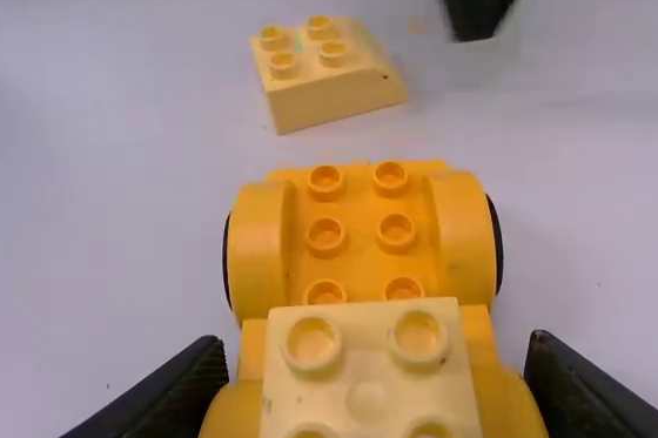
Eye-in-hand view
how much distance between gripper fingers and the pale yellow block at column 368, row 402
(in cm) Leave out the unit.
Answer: 2.8
